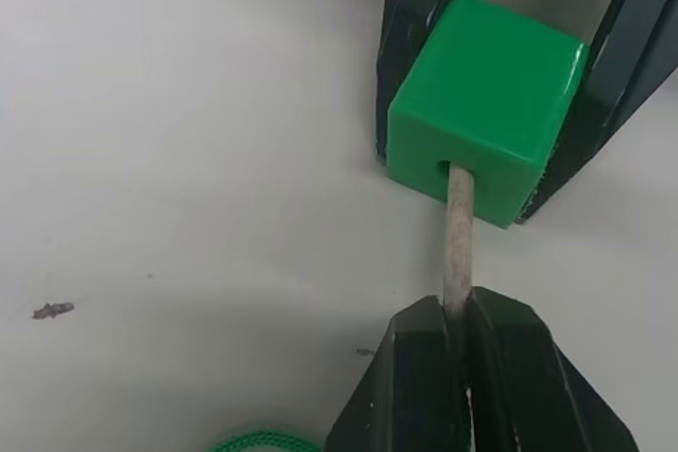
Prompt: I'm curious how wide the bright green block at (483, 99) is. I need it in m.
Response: about 0.029 metres

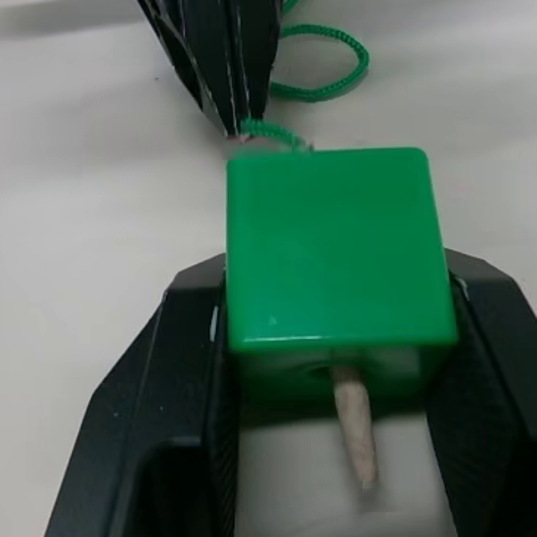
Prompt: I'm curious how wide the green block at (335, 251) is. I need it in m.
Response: about 0.027 metres

